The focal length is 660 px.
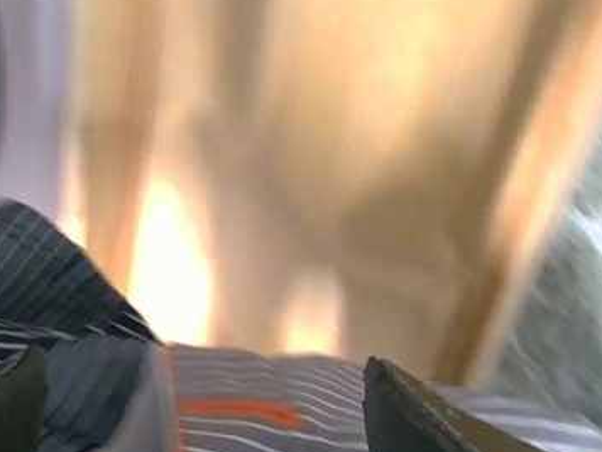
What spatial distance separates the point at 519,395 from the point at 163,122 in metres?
0.233

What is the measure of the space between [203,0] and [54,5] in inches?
2.94

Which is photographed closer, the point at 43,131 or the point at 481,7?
the point at 481,7

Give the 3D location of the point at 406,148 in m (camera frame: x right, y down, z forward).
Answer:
(0.046, -0.034, 0.303)

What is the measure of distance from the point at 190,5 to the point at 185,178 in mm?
91

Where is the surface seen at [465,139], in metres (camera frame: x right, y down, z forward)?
(0.067, -0.035, 0.286)

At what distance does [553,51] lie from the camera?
259 mm

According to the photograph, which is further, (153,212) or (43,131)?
(153,212)

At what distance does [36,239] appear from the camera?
0.254 metres

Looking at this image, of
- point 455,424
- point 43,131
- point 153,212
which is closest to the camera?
point 455,424

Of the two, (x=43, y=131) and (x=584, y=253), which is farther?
(x=43, y=131)

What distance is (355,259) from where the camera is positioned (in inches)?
13.06

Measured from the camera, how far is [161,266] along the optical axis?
40.7cm

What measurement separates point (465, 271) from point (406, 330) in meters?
0.044

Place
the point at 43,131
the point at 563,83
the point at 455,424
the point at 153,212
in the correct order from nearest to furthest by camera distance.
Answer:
the point at 455,424, the point at 563,83, the point at 43,131, the point at 153,212

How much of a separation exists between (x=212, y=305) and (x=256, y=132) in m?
0.111

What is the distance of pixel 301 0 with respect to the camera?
1.021ft

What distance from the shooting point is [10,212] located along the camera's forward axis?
256mm

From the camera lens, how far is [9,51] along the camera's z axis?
31.8 centimetres

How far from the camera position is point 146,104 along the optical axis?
0.372m

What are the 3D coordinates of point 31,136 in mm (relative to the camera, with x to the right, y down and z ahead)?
(-143, -48, 343)

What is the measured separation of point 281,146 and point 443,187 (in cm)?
8.5

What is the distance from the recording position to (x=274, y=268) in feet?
1.180
